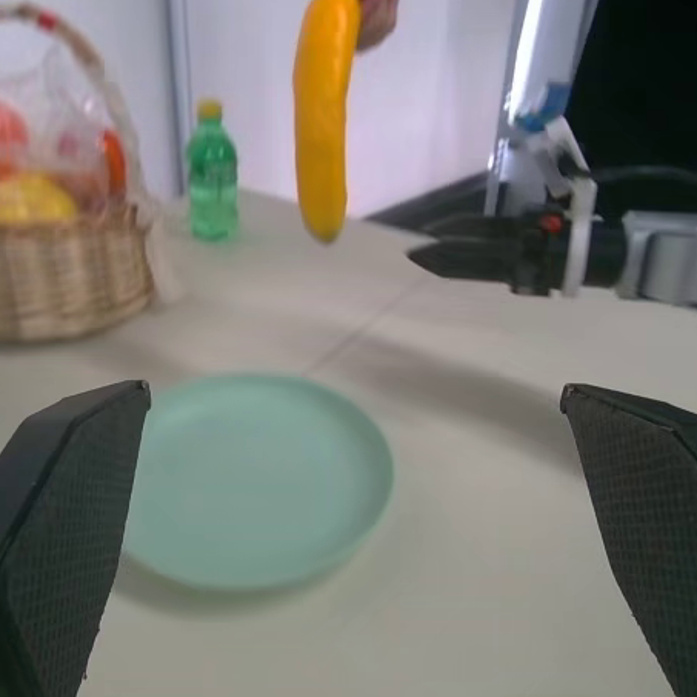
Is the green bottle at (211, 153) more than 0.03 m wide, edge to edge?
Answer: yes
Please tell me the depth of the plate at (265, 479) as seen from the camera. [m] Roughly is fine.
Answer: Roughly 0.40 m from the viewpoint.
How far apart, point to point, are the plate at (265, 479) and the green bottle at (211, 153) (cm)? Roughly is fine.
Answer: It's about 43 cm.
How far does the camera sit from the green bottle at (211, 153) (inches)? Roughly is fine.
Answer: Looks like 27 in.
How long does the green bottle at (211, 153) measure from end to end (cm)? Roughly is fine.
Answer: I'd say 16 cm.
